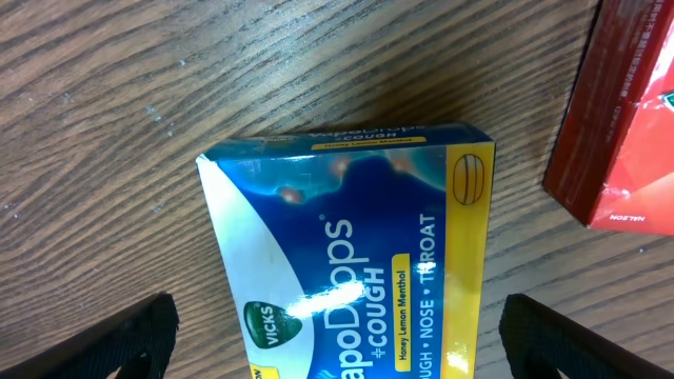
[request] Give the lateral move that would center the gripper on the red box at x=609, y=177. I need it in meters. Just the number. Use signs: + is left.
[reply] -0.072
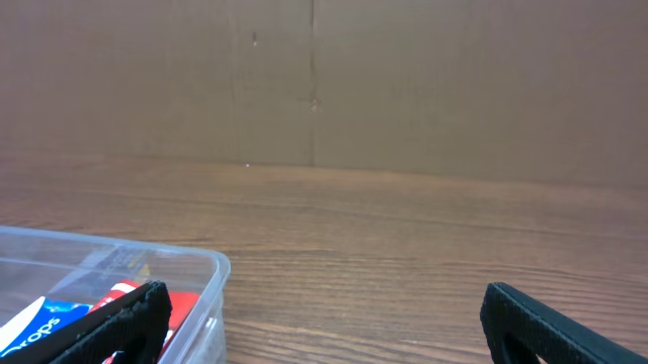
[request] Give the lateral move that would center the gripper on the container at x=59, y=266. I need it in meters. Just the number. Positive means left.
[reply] +0.232
